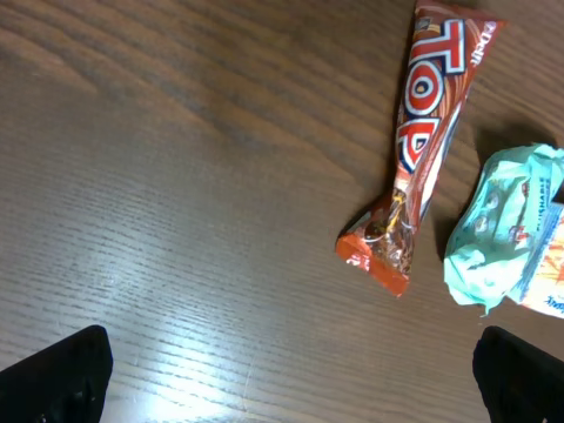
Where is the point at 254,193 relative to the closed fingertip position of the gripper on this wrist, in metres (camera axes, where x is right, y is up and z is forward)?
(-0.019, 0.045, 0.147)

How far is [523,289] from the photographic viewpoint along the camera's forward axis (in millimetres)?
250

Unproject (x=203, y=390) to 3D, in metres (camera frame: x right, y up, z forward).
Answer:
(-0.054, -0.124, 0.265)

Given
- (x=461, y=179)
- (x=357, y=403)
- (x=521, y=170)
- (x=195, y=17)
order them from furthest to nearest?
(x=357, y=403) → (x=461, y=179) → (x=521, y=170) → (x=195, y=17)

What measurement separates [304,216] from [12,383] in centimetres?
19.6

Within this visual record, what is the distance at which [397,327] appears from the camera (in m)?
0.278

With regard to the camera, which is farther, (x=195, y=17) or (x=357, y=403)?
(x=357, y=403)

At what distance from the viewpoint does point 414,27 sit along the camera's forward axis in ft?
0.776

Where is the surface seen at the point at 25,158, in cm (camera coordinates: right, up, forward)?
(-14.6, 3.0, 21.9)

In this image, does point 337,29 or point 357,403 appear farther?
point 357,403

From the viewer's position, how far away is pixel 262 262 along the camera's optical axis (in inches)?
9.95

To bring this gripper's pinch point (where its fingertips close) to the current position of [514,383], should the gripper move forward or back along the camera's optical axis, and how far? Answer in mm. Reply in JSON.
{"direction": "back", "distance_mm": 18}

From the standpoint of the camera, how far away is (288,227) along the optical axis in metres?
0.250

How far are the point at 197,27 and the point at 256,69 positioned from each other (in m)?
0.040

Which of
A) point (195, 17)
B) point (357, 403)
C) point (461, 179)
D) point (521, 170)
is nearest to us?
point (195, 17)

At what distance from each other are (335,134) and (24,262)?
0.205m

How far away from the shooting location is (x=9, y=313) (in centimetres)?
23.5

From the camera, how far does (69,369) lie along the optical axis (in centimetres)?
8.0

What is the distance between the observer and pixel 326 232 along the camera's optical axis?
255mm

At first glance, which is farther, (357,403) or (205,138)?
(357,403)

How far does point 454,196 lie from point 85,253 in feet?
0.804

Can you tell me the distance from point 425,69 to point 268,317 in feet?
0.607

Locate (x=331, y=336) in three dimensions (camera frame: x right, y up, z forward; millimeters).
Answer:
(36, -90, 271)

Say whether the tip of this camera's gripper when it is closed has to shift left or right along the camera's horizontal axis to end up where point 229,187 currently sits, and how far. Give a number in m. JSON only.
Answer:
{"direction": "left", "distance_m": 0.034}

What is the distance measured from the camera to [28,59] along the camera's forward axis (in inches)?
8.25

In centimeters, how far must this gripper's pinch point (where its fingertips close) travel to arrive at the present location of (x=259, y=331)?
17.5

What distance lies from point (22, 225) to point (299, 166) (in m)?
0.168
